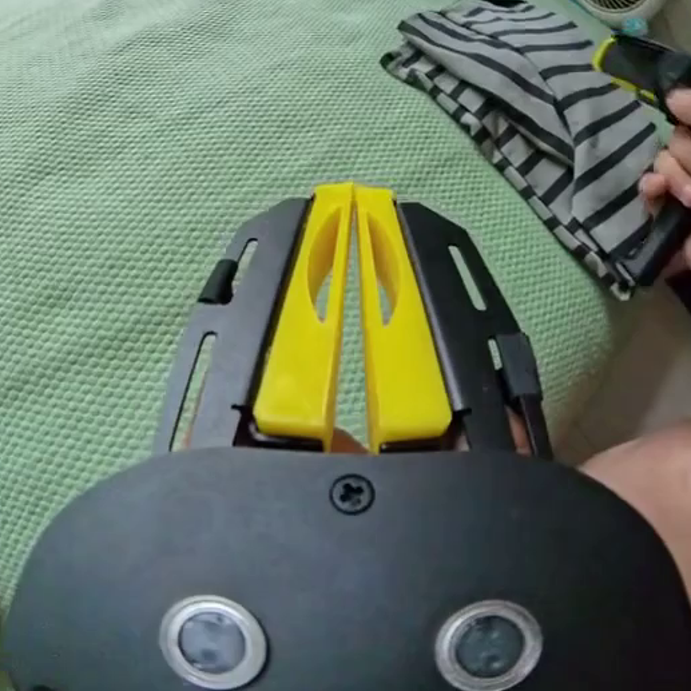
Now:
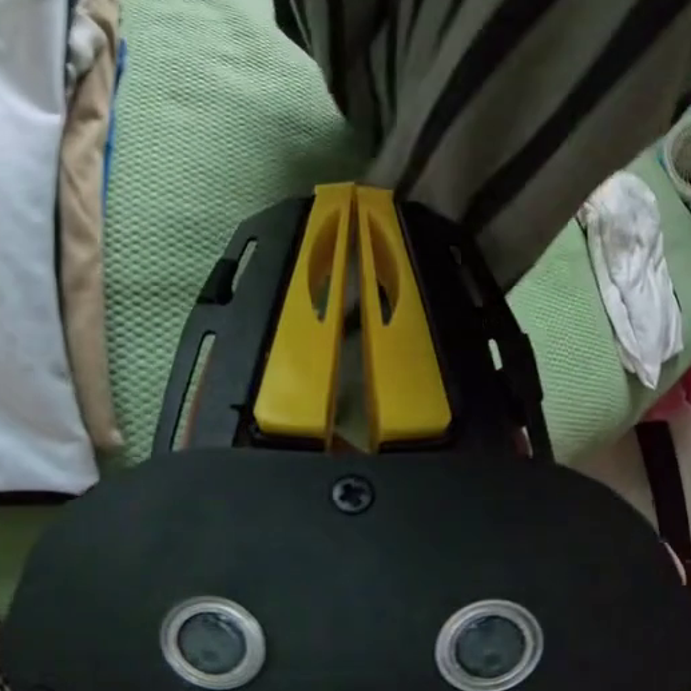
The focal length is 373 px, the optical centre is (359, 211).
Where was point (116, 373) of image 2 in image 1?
out of view
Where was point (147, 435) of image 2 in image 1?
out of view
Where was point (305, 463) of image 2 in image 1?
on the gripper
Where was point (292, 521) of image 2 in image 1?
on the gripper
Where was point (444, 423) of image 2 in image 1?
on the gripper
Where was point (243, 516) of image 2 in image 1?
on the gripper
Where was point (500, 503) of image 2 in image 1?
on the gripper
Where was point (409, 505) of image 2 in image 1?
on the gripper
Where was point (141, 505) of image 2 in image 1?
on the gripper
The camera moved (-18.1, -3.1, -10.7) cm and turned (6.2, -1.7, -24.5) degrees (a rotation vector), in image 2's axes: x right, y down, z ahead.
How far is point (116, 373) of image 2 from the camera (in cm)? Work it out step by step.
Match in image 1: out of view, so can't triangulate
Depth by eye ~ 19.5 cm
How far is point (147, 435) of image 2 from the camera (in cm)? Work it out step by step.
Match in image 1: out of view, so can't triangulate
Depth by eye ~ 18.7 cm
